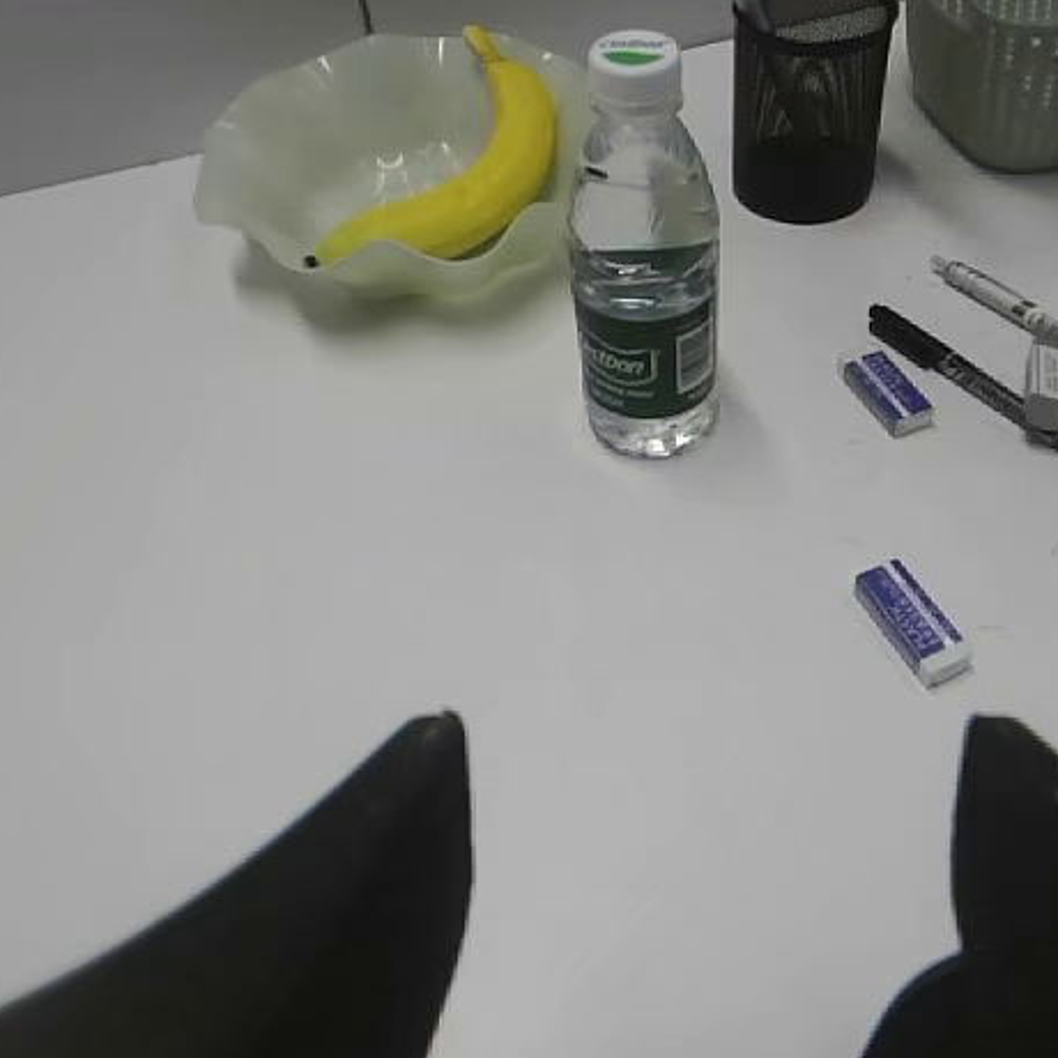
**Question:** If a scanner swept across the photo starting from its right edge, which would it reach first, the banana located at (x=445, y=221) or the black pen located at (x=905, y=336)?
A: the banana
B: the black pen
**Answer:** B

**Question:** Sliding the banana located at (x=445, y=221) toward the eraser located at (x=909, y=619)? Push it left or right, as the camera sees it?
A: left
B: right
**Answer:** B

**Question:** If a hook dragged the eraser located at (x=909, y=619) horizontally until it reached the nearer side edge of the picture, would it move right or left?
A: right
B: left
**Answer:** A

**Question:** Which side of the frame, right or left, is free of the black pen located at (x=905, y=336)?
A: right
B: left
**Answer:** B

